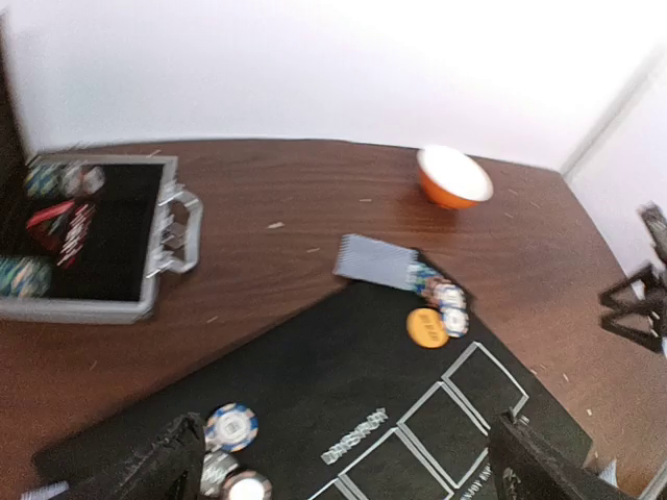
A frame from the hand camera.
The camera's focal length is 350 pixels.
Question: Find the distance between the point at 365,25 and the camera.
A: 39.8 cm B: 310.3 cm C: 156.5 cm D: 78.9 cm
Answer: A

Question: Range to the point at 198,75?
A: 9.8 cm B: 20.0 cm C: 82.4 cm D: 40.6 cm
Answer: D

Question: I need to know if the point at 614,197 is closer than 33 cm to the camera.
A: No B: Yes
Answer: A

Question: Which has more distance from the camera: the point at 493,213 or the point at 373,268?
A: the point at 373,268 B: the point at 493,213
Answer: B

